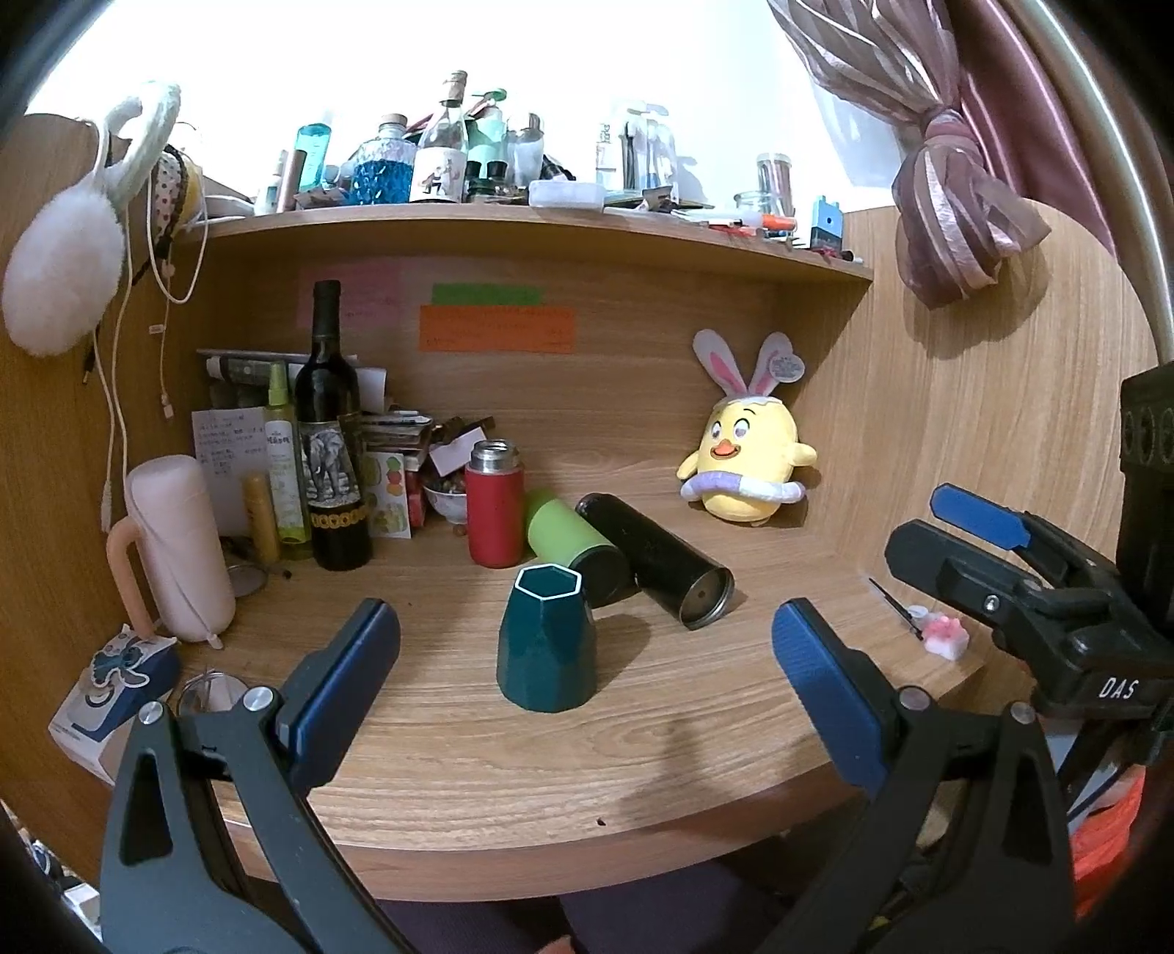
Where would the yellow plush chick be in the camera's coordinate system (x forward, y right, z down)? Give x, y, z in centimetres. (56.1, 20.6, -1.8)
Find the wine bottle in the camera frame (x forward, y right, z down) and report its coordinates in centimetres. (38.1, -24.6, -3.4)
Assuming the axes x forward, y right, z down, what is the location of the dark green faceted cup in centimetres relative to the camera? (27.2, -2.6, 10.7)
